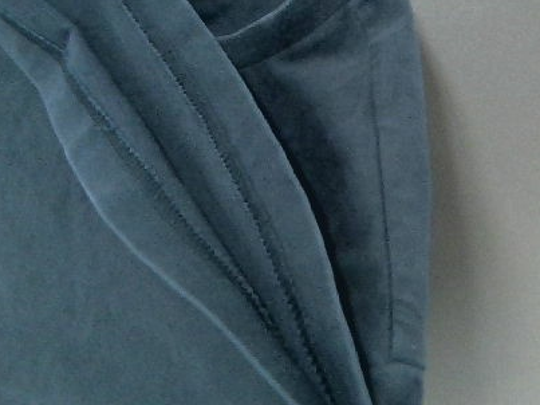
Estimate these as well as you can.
**Question:** The surface at x=536, y=105: more than 3.8 inches from the lens or not? Return JSON.
**Answer:** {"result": true}

**Question:** i need the depth for the surface at x=454, y=73
Give it in inches. A rough figure will do. Return JSON.
**Answer:** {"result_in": 10}

**Question:** From this vantage point, how far off is the surface at x=517, y=31, in inches? A rough figure will do. Return JSON.
**Answer:** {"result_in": 9}

**Question:** How far are the surface at x=517, y=31 and the surface at x=440, y=286 from each other, in inches? A rough figure will do. Return JSON.
**Answer:** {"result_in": 4}

